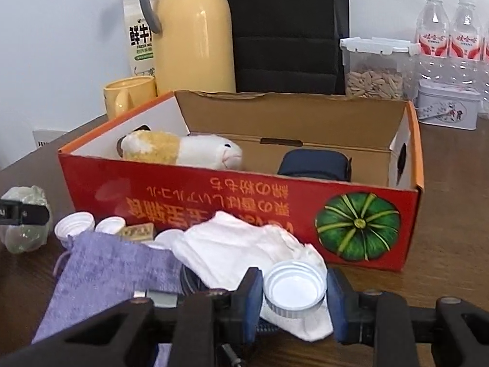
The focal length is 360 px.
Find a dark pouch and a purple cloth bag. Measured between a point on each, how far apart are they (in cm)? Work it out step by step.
Dark pouch: at (316, 164), depth ~ 34.4 cm
Purple cloth bag: at (111, 278), depth ~ 19.2 cm
Gap in the image plane ~ 15.2 cm
Depth gap = 34.4 - 19.2 = 15.2 cm
Distance = sqrt(gap in the image plane**2 + depth gap**2) = sqrt(15.2**2 + 15.2**2) = 21.5 cm
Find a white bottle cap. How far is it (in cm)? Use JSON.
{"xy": [294, 289], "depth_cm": 13.6}
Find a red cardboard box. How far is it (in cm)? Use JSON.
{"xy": [246, 203], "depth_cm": 25.8}
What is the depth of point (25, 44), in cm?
96.6
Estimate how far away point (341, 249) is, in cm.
25.7
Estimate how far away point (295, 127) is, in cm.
46.2
